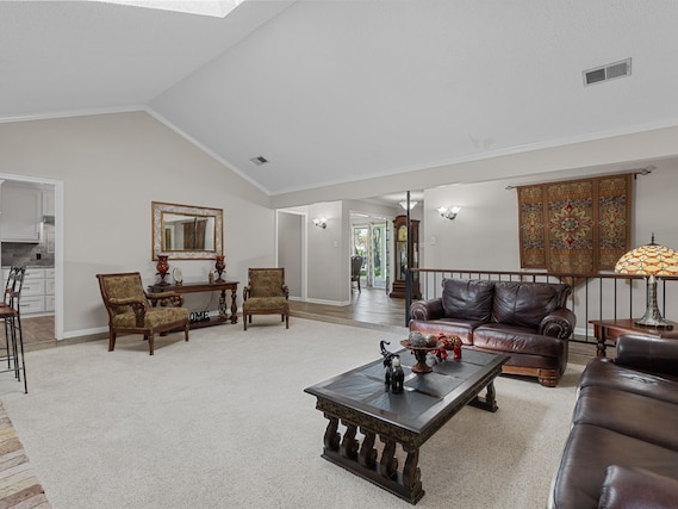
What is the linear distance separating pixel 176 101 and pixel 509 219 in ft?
17.8

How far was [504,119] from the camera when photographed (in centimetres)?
392

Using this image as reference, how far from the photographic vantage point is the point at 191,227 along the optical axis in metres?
6.02

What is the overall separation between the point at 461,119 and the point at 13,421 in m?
4.88

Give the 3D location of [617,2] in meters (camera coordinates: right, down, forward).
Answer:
(2.03, -1.83, 2.54)

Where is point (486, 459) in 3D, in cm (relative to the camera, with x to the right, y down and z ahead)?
(85, 117, 201)

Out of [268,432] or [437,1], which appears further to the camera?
[437,1]

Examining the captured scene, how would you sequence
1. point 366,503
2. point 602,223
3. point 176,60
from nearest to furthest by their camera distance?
point 366,503 < point 176,60 < point 602,223

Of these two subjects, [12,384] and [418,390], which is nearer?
[418,390]

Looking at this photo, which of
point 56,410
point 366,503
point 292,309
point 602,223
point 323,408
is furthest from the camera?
point 292,309

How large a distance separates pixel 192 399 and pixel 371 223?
28.1 feet

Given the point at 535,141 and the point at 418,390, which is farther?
the point at 535,141

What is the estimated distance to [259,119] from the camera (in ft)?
16.6

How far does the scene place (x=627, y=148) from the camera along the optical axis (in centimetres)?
361

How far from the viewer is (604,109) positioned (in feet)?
11.3

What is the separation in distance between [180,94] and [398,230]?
19.7ft

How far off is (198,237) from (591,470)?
19.8ft

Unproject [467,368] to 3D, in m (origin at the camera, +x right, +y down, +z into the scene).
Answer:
(0.88, 0.79, 2.41)

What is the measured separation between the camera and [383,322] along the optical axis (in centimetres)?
568

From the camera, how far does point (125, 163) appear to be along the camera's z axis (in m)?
5.26

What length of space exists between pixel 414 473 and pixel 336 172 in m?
4.91

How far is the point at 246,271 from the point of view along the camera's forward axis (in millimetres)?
6825

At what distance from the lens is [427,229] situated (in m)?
6.73
